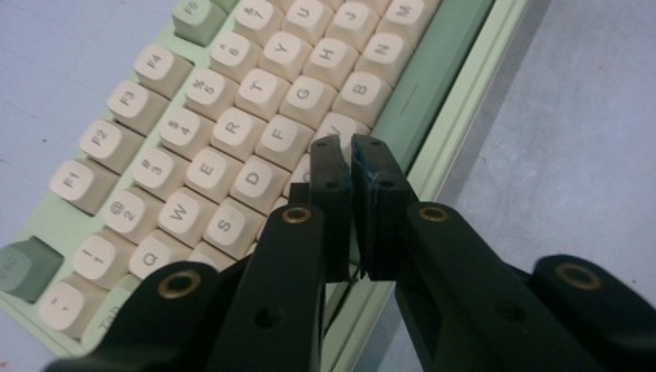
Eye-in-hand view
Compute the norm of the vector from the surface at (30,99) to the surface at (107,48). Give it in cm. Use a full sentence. The estimated distance from the surface at (107,48) to the surface at (30,99) is 5.7 cm.
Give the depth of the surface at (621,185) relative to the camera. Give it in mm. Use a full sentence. The surface at (621,185) sits 122 mm from the camera.
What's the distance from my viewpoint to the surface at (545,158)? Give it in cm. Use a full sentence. The estimated depth of the surface at (545,158) from the camera is 13.1 cm.
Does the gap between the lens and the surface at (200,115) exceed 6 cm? yes
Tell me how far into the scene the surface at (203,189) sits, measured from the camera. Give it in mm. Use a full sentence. From where the picture was taken, the surface at (203,189) is about 124 mm away.
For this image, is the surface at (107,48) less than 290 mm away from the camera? yes
